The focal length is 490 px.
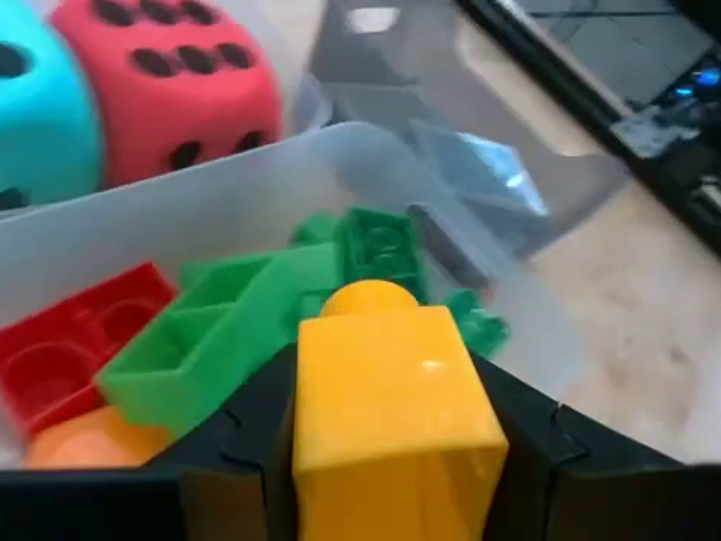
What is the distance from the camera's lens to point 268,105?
0.21m

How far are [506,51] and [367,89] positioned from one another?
0.39m

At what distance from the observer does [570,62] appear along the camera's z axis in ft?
2.15

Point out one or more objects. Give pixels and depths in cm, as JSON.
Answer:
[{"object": "yellow brick", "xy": [395, 398], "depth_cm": 7.5}]

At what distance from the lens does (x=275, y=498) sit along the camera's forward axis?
6.5 centimetres

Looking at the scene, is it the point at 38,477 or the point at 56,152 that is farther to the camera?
the point at 56,152

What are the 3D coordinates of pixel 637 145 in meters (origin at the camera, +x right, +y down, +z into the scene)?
(0.306, -0.139, 0.561)

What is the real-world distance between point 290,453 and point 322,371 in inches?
0.56

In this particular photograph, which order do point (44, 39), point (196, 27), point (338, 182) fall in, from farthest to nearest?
point (338, 182) > point (196, 27) > point (44, 39)

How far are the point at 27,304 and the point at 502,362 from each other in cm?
18.8

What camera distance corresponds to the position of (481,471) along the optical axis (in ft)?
0.23

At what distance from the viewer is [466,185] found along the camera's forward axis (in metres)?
0.30

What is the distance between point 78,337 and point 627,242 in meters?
0.47

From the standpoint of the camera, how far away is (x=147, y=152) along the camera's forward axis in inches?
6.91

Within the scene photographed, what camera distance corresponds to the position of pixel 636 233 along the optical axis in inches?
19.31

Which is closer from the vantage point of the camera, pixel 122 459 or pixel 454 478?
pixel 454 478

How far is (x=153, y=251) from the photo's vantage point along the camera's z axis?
17.3 centimetres

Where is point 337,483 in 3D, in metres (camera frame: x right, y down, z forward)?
(-0.003, 0.030, 0.068)
